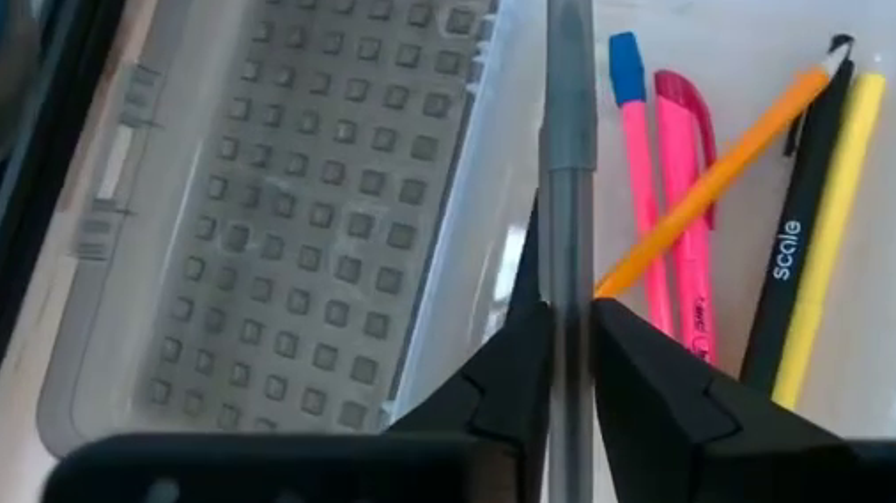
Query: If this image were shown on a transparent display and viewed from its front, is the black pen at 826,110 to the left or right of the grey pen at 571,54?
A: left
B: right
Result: B: right
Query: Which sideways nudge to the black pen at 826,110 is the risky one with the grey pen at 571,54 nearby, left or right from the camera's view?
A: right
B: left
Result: B: left
